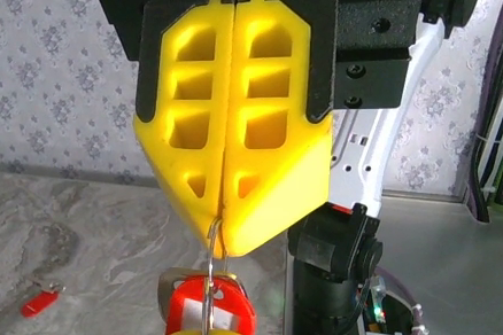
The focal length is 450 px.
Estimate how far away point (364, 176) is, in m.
0.424
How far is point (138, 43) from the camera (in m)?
0.162
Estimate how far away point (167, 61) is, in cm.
11.9
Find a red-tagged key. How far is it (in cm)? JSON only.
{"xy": [41, 302], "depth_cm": 53.0}
